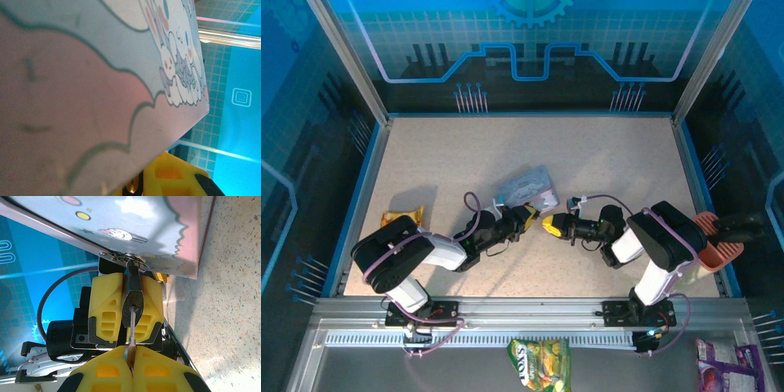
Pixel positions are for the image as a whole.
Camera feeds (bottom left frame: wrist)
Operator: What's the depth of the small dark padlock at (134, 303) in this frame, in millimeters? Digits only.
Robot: 101
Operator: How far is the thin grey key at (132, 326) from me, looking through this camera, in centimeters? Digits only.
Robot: 10.0
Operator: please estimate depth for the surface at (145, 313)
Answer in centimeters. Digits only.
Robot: 11.7
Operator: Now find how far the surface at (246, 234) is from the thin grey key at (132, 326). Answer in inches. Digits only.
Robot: 5.5
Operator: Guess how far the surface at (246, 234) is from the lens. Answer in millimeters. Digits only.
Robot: 146
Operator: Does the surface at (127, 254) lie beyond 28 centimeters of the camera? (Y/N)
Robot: N.
